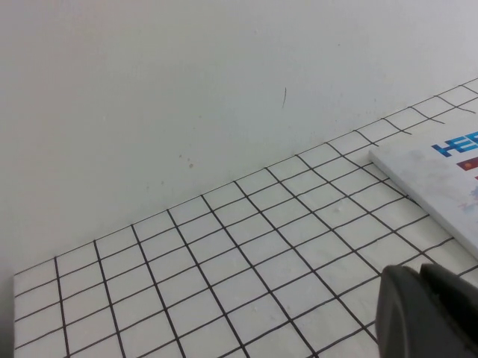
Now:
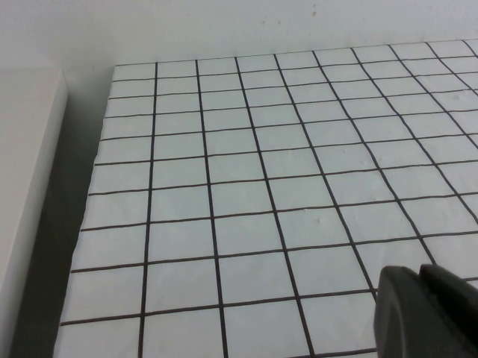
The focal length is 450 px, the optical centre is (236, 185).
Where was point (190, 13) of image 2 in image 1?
[74, 205]
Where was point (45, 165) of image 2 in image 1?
out of view
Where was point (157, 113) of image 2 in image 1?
[68, 323]
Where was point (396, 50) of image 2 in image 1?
[273, 170]
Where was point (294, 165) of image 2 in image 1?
[215, 342]
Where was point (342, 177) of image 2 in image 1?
[262, 340]
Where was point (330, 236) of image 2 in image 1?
out of view
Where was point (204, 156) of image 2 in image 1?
out of view
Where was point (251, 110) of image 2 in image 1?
[160, 285]
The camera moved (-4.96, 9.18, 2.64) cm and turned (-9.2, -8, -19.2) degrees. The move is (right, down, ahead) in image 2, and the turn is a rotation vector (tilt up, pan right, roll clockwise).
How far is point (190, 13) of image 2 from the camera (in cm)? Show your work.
Same point in image 1: (74, 205)
Lens distortion: small
Corrected for the turn = (74, 205) rotated by (9.2, 8, 19.2) degrees = (153, 91)
Disparity in y = 91 - 13 = 78 px
Pixels from centre = 91 - 185 = -94 px
Depth = (focal length × move down - pixels from centre × move ahead) / disparity = (450 × 9.18 - (-94) × 2.64) / 78 = (4131 - (-248.16)) / 78 = 4379.16 / 78 = 56.1 cm
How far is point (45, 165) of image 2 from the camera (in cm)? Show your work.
Same point in image 1: out of view, so can't triangulate
Depth by eye ≈ 46.5 cm
